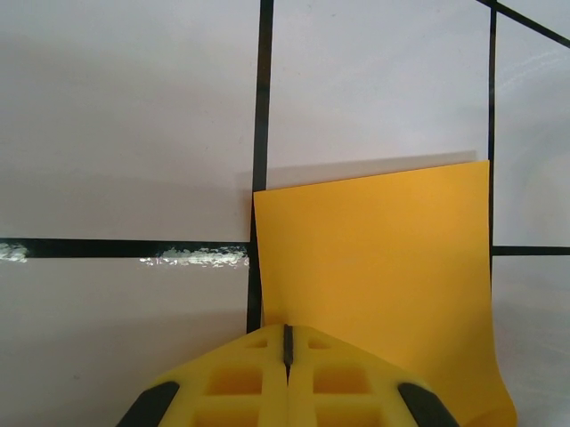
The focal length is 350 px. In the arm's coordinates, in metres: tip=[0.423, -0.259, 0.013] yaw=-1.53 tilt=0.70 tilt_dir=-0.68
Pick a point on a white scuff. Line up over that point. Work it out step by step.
White scuff: pixel (226, 255)
Spot straight below the gripper: (282, 340)
Gap right in the image ≈ -0.016 m
Gap up in the image ≈ 0.025 m
Image right, in the arm's axes = (cos(yaw), sin(yaw)) = (cos(-1.53), sin(-1.53)) = (0.041, -0.999)
Image up, in the arm's axes = (-sin(yaw), cos(yaw)) = (0.999, 0.041)
Move = gap right * image right + gap up * image up = -0.016 * (0.041, -0.999) + 0.025 * (0.999, 0.041) = (0.024, 0.017) m
Target = tip + move = (0.423, -0.259) + (0.024, 0.017) = (0.447, -0.242) m
Length of the move = sqrt(0.024^2 + 0.017^2) = 0.029 m
Lined up before the move (within 0.02 m)? 0.029 >= 0.02, so no
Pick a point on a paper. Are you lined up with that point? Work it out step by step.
Paper: pixel (375, 261)
Spot straight below the gripper: (282, 340)
Gap right in the image ≈ 0.033 m
Gap up in the image ≈ 0.021 m
Image right, in the arm's axes = (cos(yaw), sin(yaw)) = (cos(-1.53), sin(-1.53)) = (0.041, -0.999)
Image up, in the arm's axes = (-sin(yaw), cos(yaw)) = (0.999, 0.041)
Move = gap right * image right + gap up * image up = 0.033 * (0.041, -0.999) + 0.021 * (0.999, 0.041) = (0.022, -0.032) m
Target = tip + move = (0.423, -0.259) + (0.022, -0.032) = (0.445, -0.291) m
Length of the move = sqrt(0.022^2 + (-0.032)^2) = 0.039 m
Lined up (within 0.02 m)? 0.039 >= 0.02, so no
